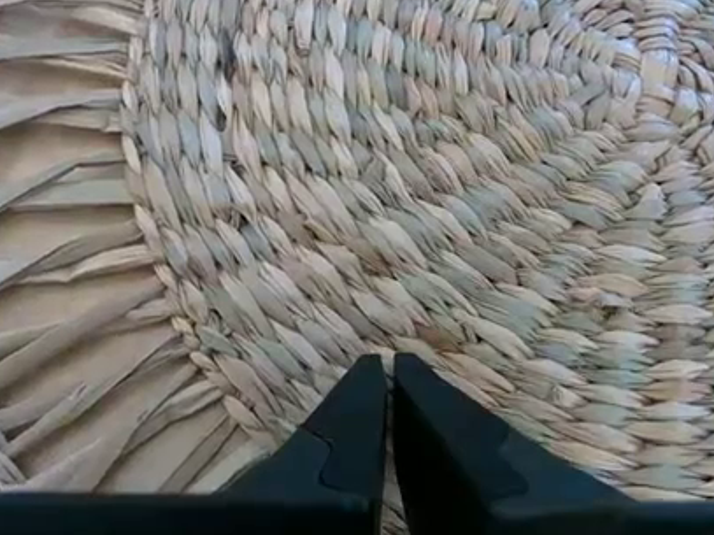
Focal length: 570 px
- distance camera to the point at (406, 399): 3.3 inches
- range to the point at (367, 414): 3.1 inches
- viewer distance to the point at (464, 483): 2.4 inches
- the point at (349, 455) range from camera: 2.6 inches
